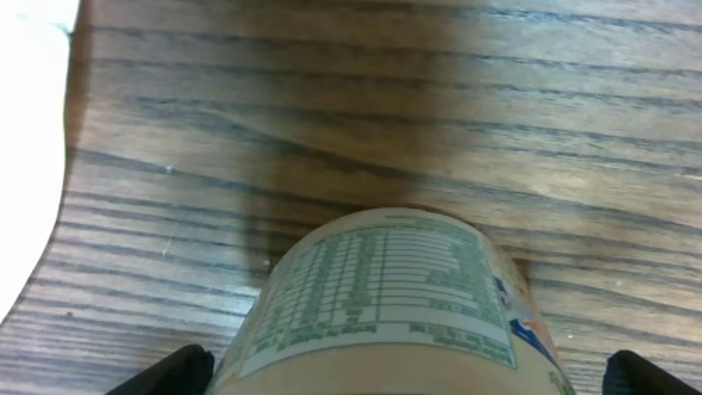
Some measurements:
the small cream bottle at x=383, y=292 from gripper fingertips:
3.0 cm
